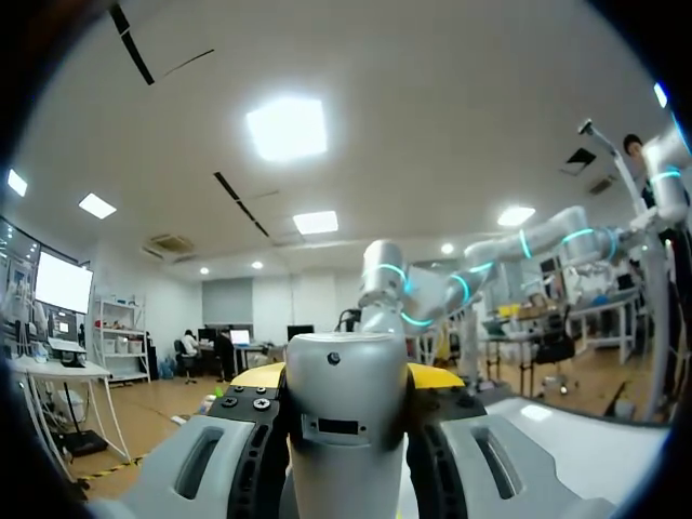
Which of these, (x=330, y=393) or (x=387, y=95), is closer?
(x=330, y=393)

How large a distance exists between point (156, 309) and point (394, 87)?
5594 mm

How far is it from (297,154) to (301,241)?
7.044 ft

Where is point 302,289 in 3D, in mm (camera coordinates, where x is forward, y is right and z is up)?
(5261, -1149, -507)

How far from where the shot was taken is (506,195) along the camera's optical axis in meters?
2.84

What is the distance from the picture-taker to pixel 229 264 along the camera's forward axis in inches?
169.72

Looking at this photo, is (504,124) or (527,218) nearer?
(504,124)

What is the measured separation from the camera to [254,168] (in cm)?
202.2

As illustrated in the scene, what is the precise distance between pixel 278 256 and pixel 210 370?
3168 millimetres

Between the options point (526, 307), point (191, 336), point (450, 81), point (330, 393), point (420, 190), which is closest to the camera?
point (330, 393)

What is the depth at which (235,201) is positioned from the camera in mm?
2505

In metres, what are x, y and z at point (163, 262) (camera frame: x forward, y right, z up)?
(3.670, -3.987, 0.114)

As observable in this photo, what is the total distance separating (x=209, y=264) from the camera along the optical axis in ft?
13.59

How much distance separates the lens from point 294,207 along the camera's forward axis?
2.89 metres

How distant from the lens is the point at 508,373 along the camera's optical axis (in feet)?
8.05

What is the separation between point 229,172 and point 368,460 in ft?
8.31

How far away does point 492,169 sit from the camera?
7.482 ft

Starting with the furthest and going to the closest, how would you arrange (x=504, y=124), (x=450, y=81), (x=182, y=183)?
(x=182, y=183)
(x=504, y=124)
(x=450, y=81)

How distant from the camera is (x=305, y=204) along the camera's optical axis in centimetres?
287.5

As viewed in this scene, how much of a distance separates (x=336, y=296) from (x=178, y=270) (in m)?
3.83

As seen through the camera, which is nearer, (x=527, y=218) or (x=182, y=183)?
(x=182, y=183)

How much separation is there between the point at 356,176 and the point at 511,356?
368.3 centimetres

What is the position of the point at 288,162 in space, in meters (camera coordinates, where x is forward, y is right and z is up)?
(2.054, -0.630, 1.044)
